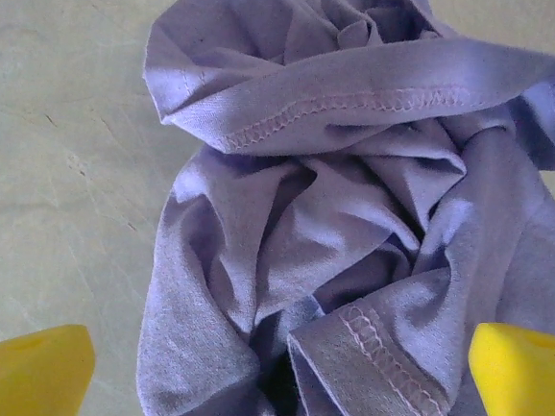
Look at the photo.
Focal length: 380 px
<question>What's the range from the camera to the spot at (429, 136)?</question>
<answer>12.4 cm</answer>
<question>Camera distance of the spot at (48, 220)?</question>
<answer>15.8 cm</answer>
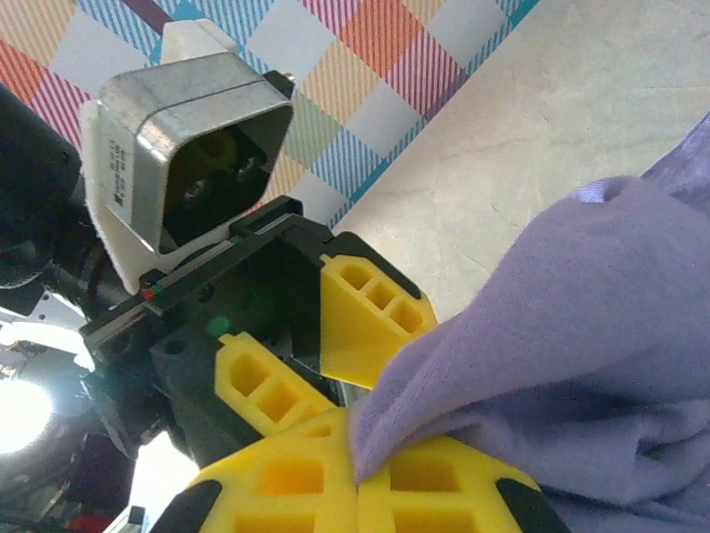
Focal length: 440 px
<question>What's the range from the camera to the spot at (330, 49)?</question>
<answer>58.6 cm</answer>
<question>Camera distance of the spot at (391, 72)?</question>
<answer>61.9 cm</answer>
